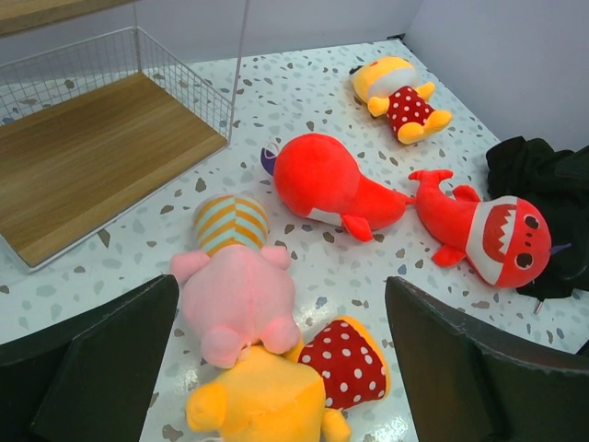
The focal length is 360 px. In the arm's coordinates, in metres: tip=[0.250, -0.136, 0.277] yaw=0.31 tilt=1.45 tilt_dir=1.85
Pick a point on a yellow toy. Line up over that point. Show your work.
Yellow toy: at (272, 398)
Where the gripper would land: (234, 379)
Gap right in the image ~ 0.032 m
Gap up in the image ~ -0.015 m
Image right, in the arm's axes = (cos(yaw), sin(yaw)) = (cos(0.31), sin(0.31)) = (0.952, 0.305)
Image up, in the arm's axes = (-sin(yaw), cos(yaw)) = (-0.305, 0.952)
Move = gap right * image right + gap up * image up = 0.032 * (0.952, 0.305) + (-0.015) * (-0.305, 0.952) = (0.035, -0.005) m
Target = tip + move = (0.250, -0.136) + (0.035, -0.005) = (0.285, -0.141) m
Length of the move = sqrt(0.035**2 + (-0.005)**2) = 0.035 m
Lined up before the move (within 0.02 m)? 0.035 >= 0.02, so no
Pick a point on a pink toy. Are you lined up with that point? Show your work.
Pink toy: at (237, 296)
Where the gripper would land: (234, 379)
Gap right in the image ~ -0.005 m
Gap up in the image ~ 0.068 m
Image right, in the arm's axes = (cos(yaw), sin(yaw)) = (cos(0.31), sin(0.31)) = (0.952, 0.305)
Image up, in the arm's axes = (-sin(yaw), cos(yaw)) = (-0.305, 0.952)
Move = gap right * image right + gap up * image up = -0.005 * (0.952, 0.305) + 0.068 * (-0.305, 0.952) = (-0.026, 0.063) m
Target = tip + move = (0.250, -0.136) + (-0.026, 0.063) = (0.224, -0.073) m
Length of the move = sqrt((-0.026)**2 + 0.063**2) = 0.068 m
Lined up (within 0.02 m)? 0.068 >= 0.02, so no
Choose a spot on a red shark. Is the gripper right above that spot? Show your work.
Red shark: at (502, 234)
Where the gripper would land: (234, 379)
Gap right in the image ~ 0.335 m
Gap up in the image ~ 0.192 m
Image right, in the arm's axes = (cos(yaw), sin(yaw)) = (cos(0.31), sin(0.31)) = (0.952, 0.305)
Image up, in the arm's axes = (-sin(yaw), cos(yaw)) = (-0.305, 0.952)
Move = gap right * image right + gap up * image up = 0.335 * (0.952, 0.305) + 0.192 * (-0.305, 0.952) = (0.260, 0.285) m
Target = tip + move = (0.250, -0.136) + (0.260, 0.285) = (0.510, 0.149) m
Length of the move = sqrt(0.260**2 + 0.285**2) = 0.386 m
Lined up (within 0.02 m)? 0.386 >= 0.02, so no
